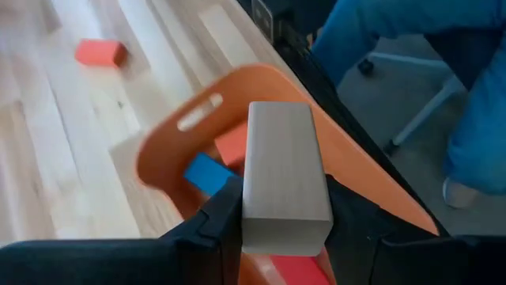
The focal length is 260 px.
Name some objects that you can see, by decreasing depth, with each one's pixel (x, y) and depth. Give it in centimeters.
1. office chair: [466, 52]; 54.5 cm
2. red block: [93, 52]; 32.9 cm
3. red block: [231, 146]; 24.5 cm
4. blue block: [203, 172]; 24.0 cm
5. orange plastic bin: [163, 157]; 22.4 cm
6. red block: [294, 270]; 20.4 cm

